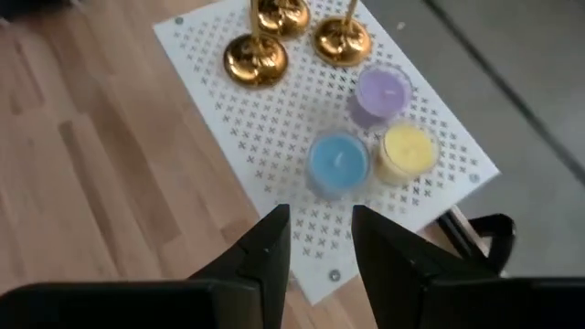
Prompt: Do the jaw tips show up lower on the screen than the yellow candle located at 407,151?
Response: Yes

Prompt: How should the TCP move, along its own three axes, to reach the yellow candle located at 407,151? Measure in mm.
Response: 83 to the right / 21 down / 144 forward

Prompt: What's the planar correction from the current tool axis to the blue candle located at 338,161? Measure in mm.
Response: 24 to the right / 27 down

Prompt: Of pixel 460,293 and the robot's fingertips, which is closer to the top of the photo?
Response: The robot's fingertips

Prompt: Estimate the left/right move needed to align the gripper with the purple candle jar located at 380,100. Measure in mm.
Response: 66 to the right

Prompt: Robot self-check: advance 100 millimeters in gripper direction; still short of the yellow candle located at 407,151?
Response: Yes

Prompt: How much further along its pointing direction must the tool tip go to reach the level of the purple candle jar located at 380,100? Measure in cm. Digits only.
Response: 18.0

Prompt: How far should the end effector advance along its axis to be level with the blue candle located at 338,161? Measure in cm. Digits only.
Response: 13.5

